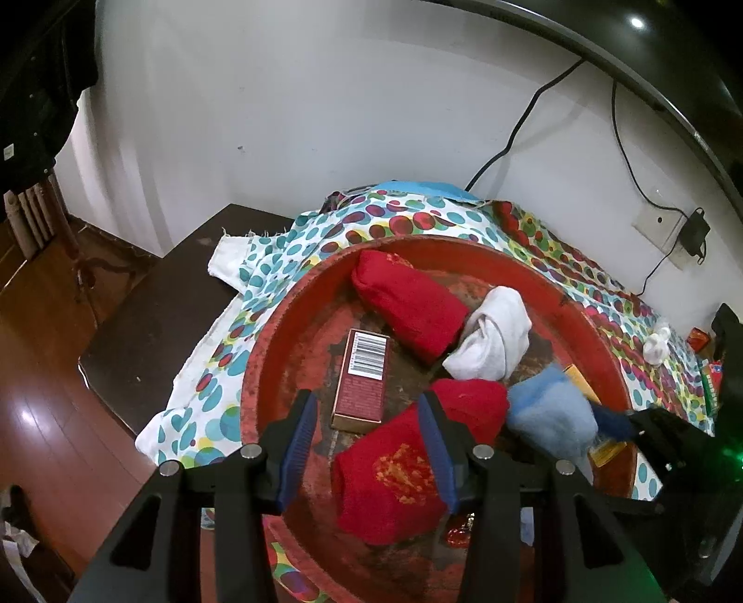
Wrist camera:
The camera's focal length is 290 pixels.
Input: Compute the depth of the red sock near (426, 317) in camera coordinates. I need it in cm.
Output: 19.3 centimeters.
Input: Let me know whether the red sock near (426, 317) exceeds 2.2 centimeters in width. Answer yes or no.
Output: Yes.
